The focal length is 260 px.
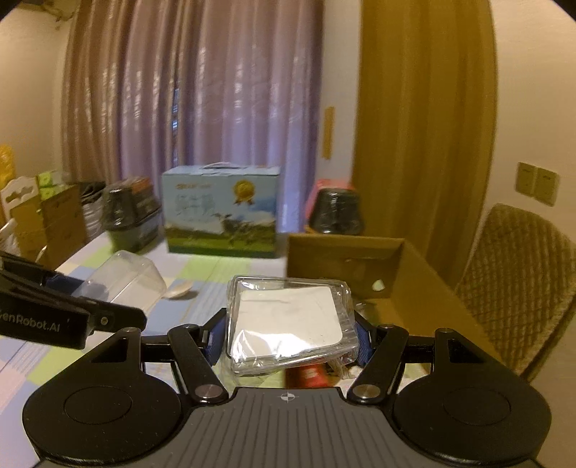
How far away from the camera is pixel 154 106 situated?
1288 millimetres

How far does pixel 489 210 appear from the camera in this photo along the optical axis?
0.716 meters

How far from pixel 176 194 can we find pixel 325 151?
0.689 metres

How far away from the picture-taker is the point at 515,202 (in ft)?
1.917

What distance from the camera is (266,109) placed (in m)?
1.352

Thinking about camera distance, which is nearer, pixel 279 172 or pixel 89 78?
pixel 279 172

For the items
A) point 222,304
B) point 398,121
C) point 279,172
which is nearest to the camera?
point 222,304

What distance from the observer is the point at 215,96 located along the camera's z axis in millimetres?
1322

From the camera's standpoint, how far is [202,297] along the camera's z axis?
0.488 m

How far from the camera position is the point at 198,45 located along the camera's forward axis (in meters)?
1.164

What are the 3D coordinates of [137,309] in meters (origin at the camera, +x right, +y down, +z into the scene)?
(-0.099, 0.040, 0.158)

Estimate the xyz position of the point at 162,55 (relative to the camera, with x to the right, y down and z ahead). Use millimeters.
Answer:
(-725, -1136, 1154)

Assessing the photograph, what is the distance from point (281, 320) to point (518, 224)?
2.514 ft

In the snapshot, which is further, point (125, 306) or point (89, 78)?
point (89, 78)

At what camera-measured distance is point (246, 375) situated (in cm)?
10.4

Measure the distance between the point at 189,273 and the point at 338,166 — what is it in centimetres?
60.3

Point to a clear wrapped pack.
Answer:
(290, 320)

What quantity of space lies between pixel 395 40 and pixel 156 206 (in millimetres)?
821
